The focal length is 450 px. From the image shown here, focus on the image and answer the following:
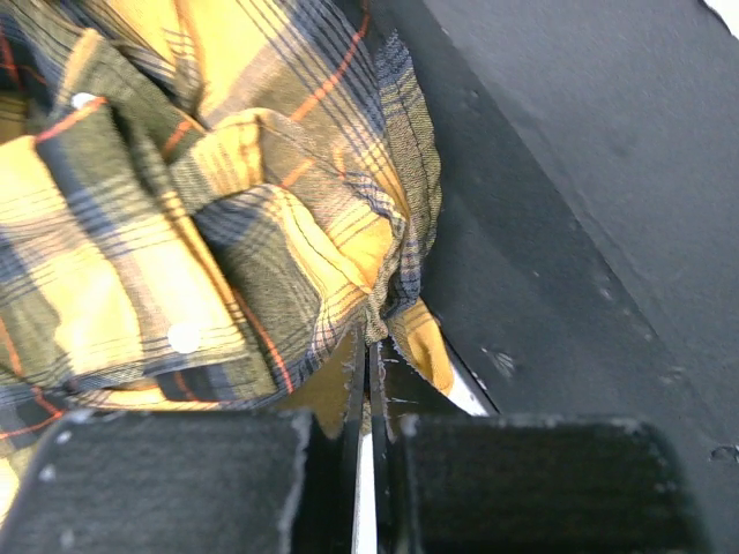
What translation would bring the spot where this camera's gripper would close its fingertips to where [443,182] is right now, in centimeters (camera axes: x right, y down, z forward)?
(2.7, -4.9, 0.6)

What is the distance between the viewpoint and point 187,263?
166mm

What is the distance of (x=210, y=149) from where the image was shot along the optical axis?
15.7cm

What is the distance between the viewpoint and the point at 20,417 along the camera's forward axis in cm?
22.4

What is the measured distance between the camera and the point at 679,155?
0.134m

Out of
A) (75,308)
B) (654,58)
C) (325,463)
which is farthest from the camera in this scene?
(75,308)

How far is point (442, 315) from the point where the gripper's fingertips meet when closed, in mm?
33

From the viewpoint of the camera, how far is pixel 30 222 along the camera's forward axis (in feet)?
0.597

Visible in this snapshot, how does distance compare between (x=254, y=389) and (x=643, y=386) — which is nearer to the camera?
(x=643, y=386)

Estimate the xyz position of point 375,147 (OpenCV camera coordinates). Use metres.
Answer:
(0.001, -0.043, 0.150)

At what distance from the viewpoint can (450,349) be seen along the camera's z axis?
0.549 feet

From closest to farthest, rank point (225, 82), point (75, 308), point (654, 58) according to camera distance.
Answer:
1. point (654, 58)
2. point (225, 82)
3. point (75, 308)

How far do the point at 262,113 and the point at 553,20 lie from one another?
9.8 cm

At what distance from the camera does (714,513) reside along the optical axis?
0.152 m

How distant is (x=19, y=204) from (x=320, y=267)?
4.91 inches

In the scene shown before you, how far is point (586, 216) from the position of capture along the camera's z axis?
14.5cm

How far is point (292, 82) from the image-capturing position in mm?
152

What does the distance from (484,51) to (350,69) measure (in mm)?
43

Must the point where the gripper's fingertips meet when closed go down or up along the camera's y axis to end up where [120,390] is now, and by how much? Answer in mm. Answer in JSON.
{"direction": "down", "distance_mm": 35}

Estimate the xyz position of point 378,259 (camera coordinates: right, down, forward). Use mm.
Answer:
(2, -6, 158)

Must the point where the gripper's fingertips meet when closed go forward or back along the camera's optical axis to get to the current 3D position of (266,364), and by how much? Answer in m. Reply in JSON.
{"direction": "forward", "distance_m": 0.033}

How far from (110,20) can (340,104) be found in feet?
0.300

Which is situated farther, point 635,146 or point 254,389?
point 254,389

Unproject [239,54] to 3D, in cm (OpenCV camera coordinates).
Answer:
(-4.6, -7.6, 15.6)

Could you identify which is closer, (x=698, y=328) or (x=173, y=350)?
(x=698, y=328)

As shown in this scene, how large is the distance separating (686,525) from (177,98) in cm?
18.1
